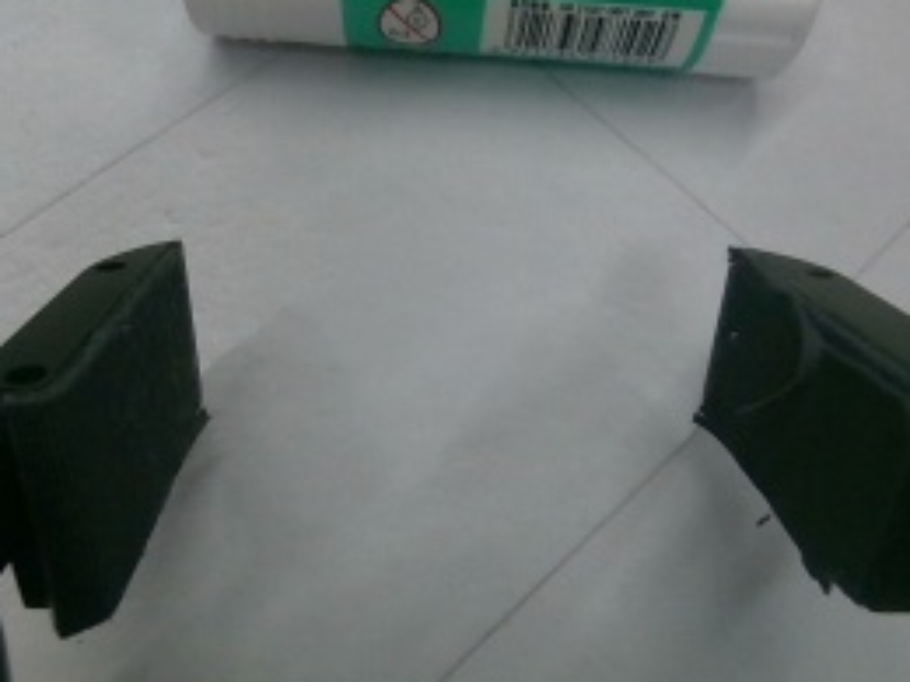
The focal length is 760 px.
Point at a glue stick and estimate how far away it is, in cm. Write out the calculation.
Pixel: (673, 8)
Endpoints: (190, 12), (813, 12)
Span in the image = 813 - 190 = 623 px
Actual span ≈ 9.6 cm
Distance from the camera = focal length × actual span / span in the image = 760 × 9.6 / 623 = 11.7 cm
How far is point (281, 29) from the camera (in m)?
0.124
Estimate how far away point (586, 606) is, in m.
0.102
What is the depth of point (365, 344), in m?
0.115
